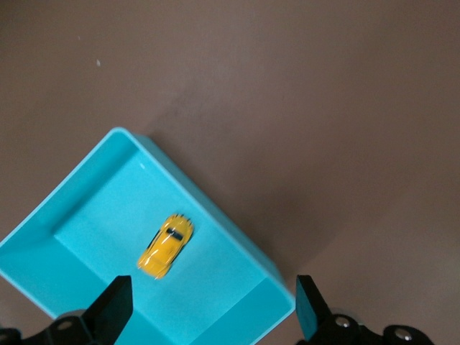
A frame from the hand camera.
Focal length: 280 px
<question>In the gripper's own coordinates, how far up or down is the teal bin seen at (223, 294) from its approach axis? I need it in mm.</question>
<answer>160mm down</answer>
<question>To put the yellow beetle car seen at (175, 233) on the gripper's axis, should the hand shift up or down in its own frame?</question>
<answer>down</answer>
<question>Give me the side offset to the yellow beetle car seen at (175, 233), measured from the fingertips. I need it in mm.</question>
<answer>75mm left</answer>
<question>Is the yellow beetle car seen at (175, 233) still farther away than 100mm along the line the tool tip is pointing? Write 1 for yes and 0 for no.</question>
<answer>1</answer>
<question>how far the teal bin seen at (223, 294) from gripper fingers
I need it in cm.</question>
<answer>32.5cm</answer>
